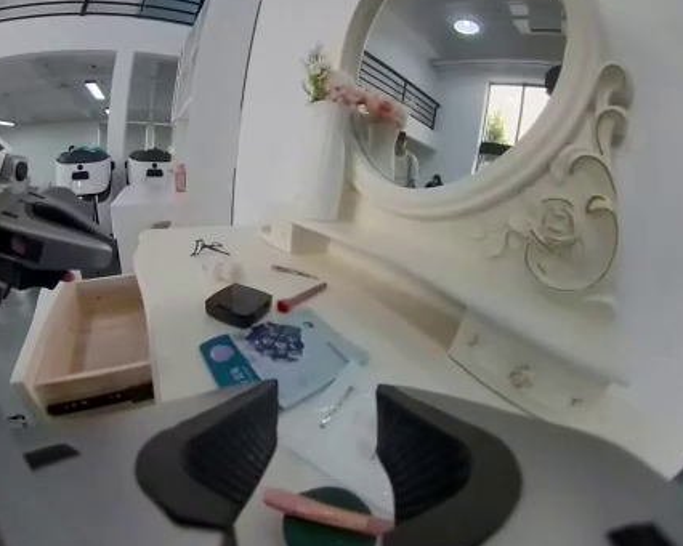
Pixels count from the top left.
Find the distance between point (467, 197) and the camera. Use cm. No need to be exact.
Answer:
34
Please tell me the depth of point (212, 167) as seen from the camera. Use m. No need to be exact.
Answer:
1.06
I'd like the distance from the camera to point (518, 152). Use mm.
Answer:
274
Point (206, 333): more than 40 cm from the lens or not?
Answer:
No
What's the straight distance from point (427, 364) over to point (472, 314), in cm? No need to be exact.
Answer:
8
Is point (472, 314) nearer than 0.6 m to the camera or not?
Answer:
Yes
